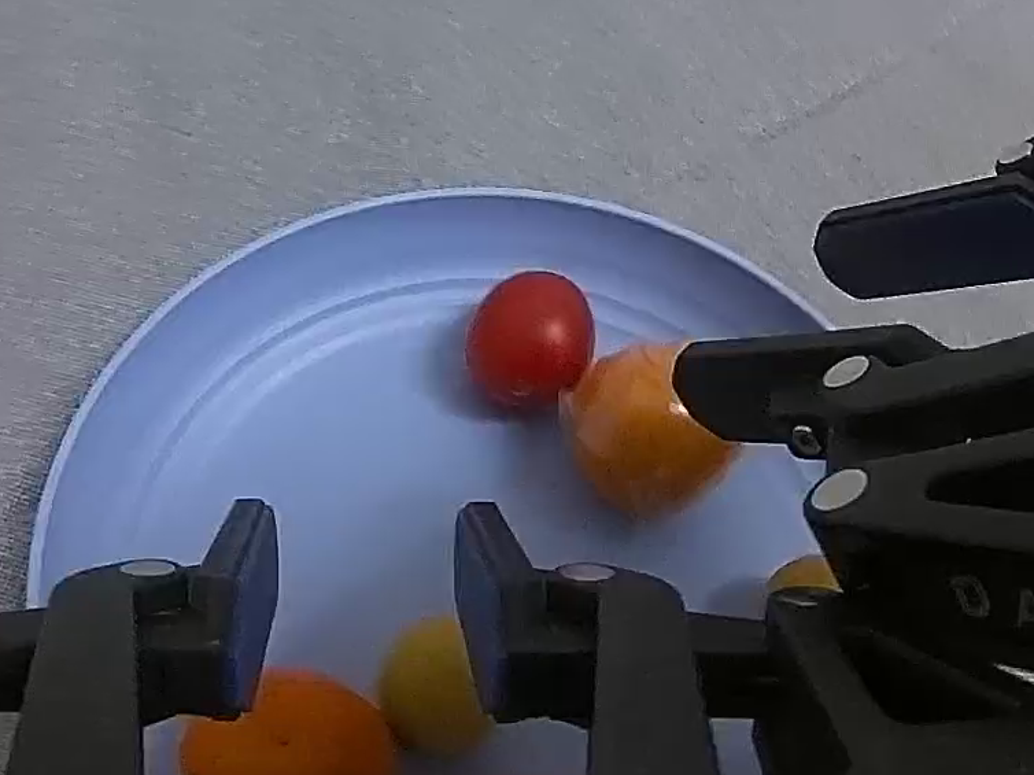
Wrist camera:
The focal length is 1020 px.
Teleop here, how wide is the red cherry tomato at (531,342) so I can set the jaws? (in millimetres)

Approximately 29 mm.

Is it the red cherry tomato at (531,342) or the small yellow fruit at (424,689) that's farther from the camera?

The red cherry tomato is more distant.

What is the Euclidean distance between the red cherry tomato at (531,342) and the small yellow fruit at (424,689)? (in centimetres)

About 8 cm, straight-line.

